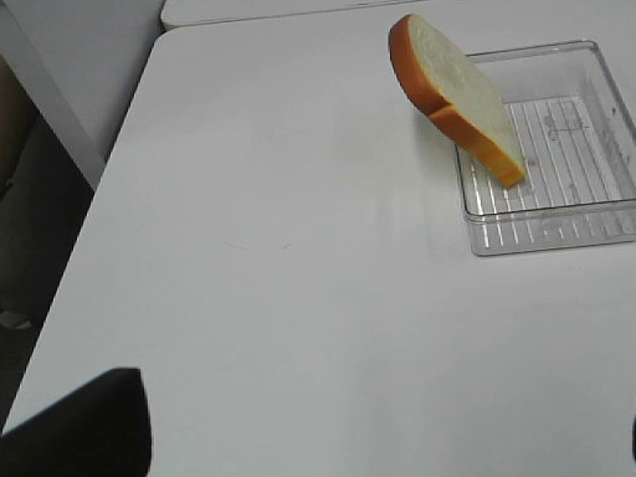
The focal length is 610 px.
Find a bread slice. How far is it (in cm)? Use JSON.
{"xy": [441, 81], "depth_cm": 43.3}
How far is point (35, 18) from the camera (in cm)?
49.3
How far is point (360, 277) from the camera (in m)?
0.446
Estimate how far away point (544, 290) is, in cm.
42.4
